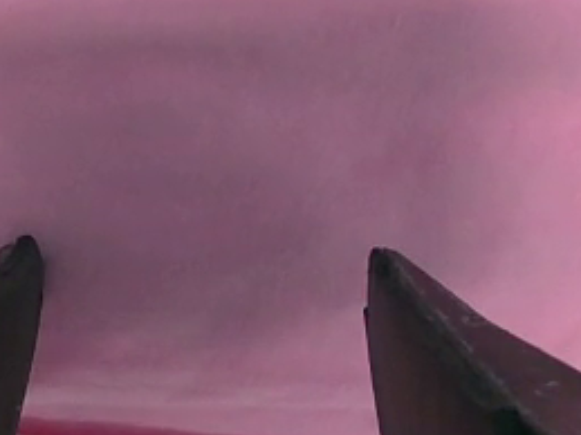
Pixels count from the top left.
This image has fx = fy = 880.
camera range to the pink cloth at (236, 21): 14cm
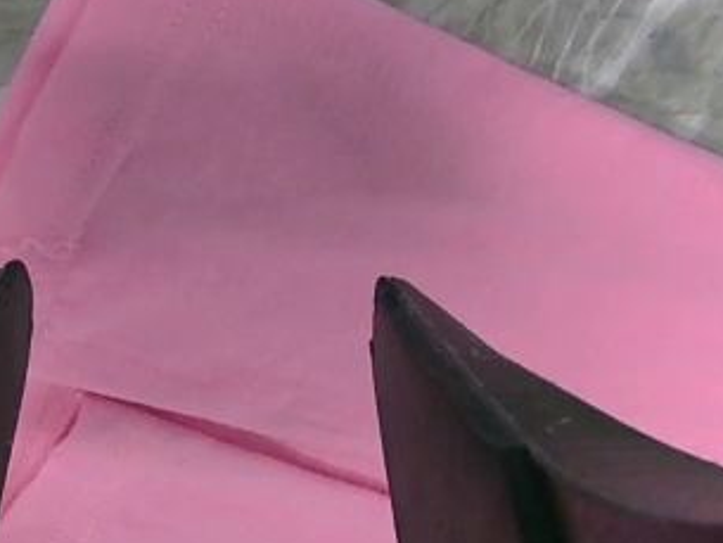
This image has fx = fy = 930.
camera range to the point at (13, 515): 21cm
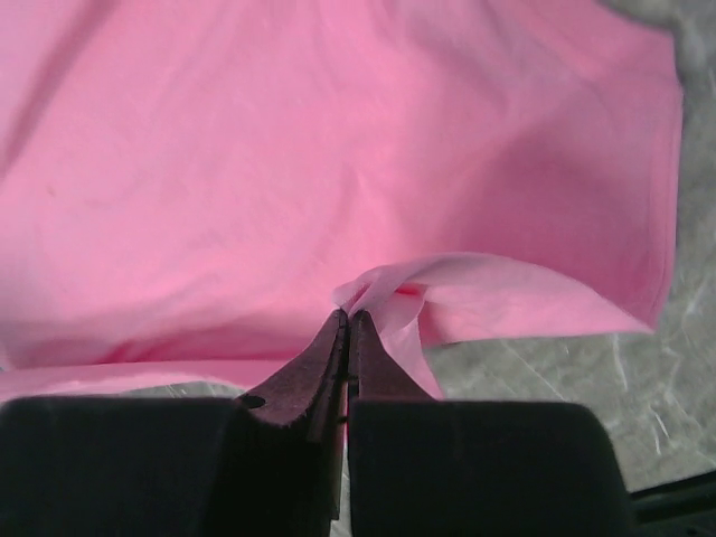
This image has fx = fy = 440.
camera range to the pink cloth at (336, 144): 25cm
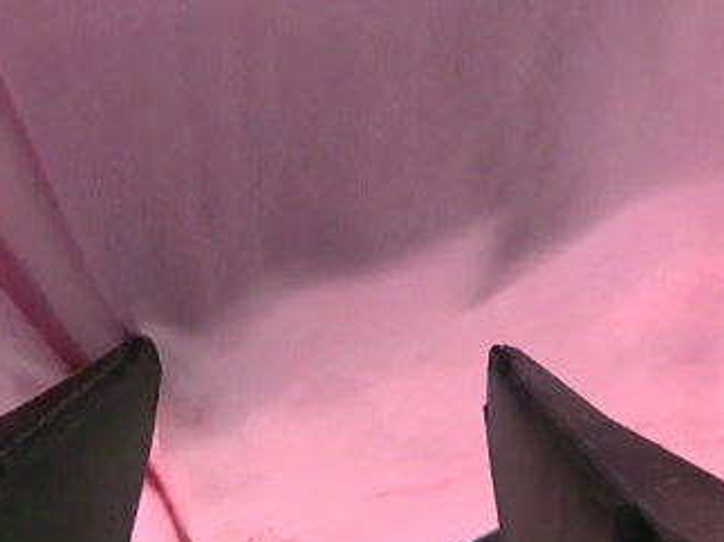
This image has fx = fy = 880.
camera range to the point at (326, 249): 14cm
